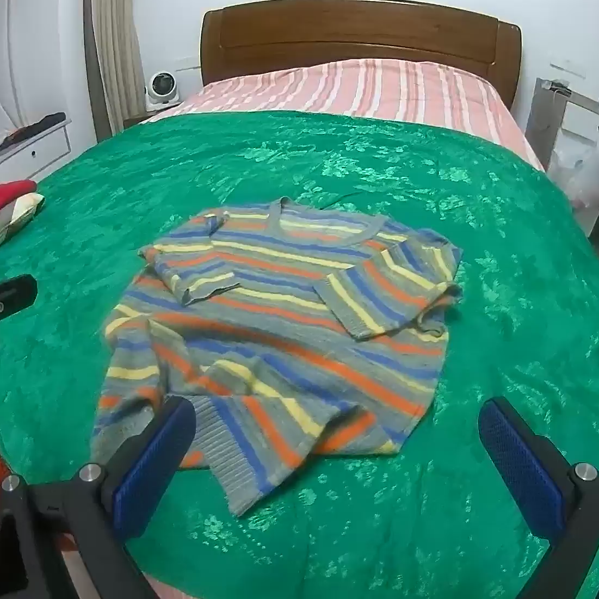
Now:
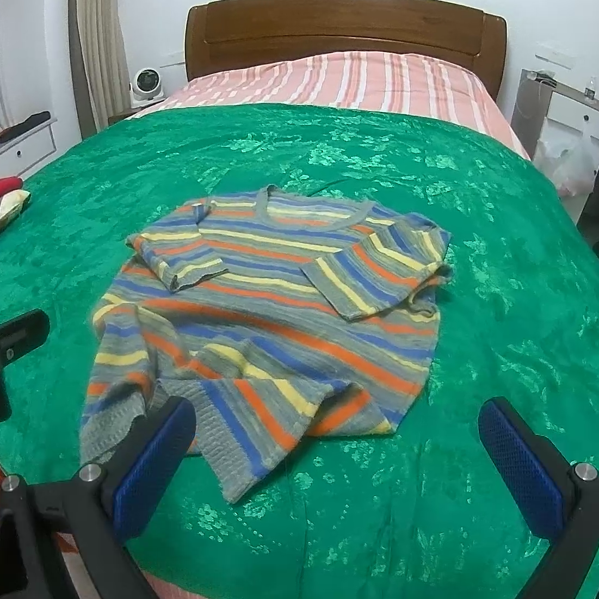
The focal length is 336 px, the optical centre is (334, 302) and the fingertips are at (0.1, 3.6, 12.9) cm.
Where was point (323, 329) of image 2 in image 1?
[332, 349]
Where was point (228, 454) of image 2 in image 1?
[235, 468]
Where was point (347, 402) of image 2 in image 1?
[353, 423]
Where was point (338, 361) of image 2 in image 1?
[345, 381]
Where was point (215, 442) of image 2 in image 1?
[223, 456]
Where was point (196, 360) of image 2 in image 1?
[206, 376]
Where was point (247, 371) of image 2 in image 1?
[256, 388]
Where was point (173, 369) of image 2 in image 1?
[183, 384]
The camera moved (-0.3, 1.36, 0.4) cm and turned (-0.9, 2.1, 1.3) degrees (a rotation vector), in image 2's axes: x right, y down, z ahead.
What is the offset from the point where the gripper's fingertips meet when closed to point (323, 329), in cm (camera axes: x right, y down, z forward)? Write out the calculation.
Match in image 1: (332, 349)
Lens distortion: small
Without the rotation = (332, 349) rotated by (0.9, -2.1, -1.3) degrees = (321, 344)
Disparity in y = 344 - 329 = 15 px
Pixels from centre = 344 - 302 = 42 px
Depth = (focal length × move down - pixels from centre × move ahead) / disparity = (336 × 1.36 - 42 × 0.4) / 15 = (456.96 - 16.8) / 15 = 440.16 / 15 = 29.3 cm
Right of the camera = (x - centre x) × depth / focal length = (323 - 334) × 29.3 / 336 = -1.0 cm
Down from the camera = (y - centre y) × depth / focal length = (329 - 302) × 29.3 / 336 = 2.4 cm
From the fingertips = (right, down, depth) - fingertips = (-1.0, 2.4, 29.3) - (0.1, 3.6, 12.9) = (-1.1, -1.2, 16.4) cm
Between the fingers? no
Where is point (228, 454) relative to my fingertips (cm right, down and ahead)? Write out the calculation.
Match in image 1: (235, 468)
Lens distortion: too large to triangulate
Estimated depth ≈ 22.4 cm
Right of the camera ≈ -7.9 cm
Down from the camera ≈ 11.4 cm
From the fingertips = (right, down, depth) - fingertips = (-7.9, 11.4, 22.4) - (0.1, 3.6, 12.9) = (-8.0, 7.8, 9.5) cm
Between the fingers? no
